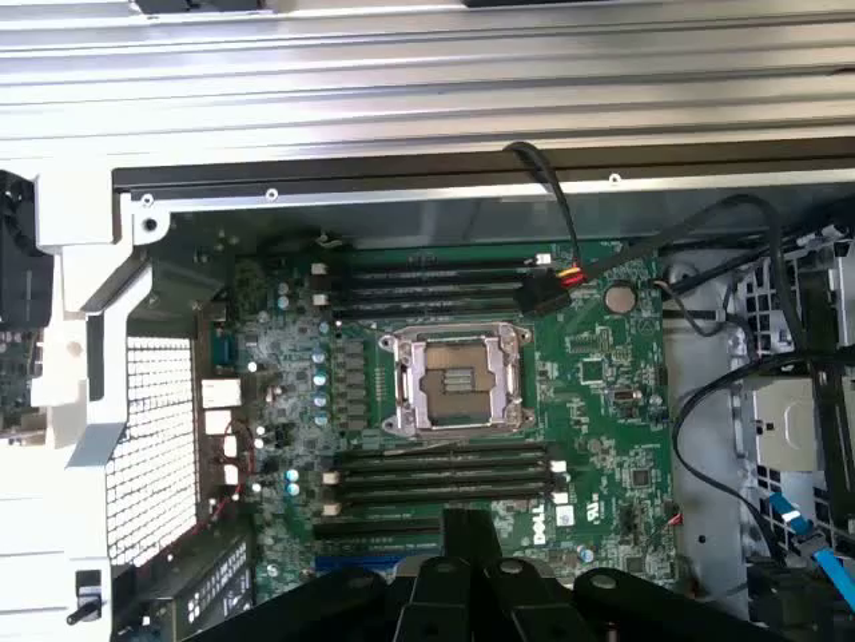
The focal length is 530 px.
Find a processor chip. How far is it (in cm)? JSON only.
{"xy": [458, 388], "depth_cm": 35.9}
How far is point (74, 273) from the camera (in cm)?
21.3
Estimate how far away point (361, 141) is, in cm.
38.2
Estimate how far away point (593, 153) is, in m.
0.213
